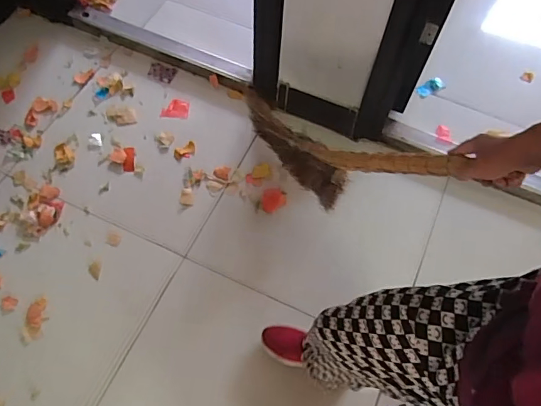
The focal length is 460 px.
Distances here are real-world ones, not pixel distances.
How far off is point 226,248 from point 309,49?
0.648 meters

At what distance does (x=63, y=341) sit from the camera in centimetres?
119.7

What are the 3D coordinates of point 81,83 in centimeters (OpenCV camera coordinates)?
(-65.8, -41.6, 159.7)

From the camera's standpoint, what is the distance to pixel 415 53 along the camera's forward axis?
4.406 feet

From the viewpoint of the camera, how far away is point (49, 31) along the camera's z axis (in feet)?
5.606

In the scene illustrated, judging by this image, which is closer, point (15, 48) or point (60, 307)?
point (60, 307)

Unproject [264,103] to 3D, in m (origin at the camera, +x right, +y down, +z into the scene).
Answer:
(-0.018, -0.317, 1.460)

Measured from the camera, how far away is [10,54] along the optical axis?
1673 millimetres

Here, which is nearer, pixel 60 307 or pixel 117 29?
pixel 60 307

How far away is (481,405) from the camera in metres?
0.372

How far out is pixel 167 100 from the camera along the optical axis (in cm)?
159.0

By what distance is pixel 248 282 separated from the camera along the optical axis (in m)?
1.286

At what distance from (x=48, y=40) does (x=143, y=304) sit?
3.582 feet

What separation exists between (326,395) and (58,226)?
0.881 metres

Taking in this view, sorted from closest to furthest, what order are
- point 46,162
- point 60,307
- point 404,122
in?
point 60,307 < point 46,162 < point 404,122

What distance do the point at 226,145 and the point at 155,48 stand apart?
0.488m

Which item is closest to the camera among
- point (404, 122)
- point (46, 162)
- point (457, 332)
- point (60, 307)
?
point (457, 332)

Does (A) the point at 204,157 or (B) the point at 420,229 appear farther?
(A) the point at 204,157

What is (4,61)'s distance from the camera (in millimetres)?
1665

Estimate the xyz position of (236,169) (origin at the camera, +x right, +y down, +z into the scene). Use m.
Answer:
(-0.106, -0.108, 1.455)

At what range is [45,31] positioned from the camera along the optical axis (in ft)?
5.602

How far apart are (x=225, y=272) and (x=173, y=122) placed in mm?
569

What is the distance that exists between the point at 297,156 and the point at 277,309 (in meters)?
0.424
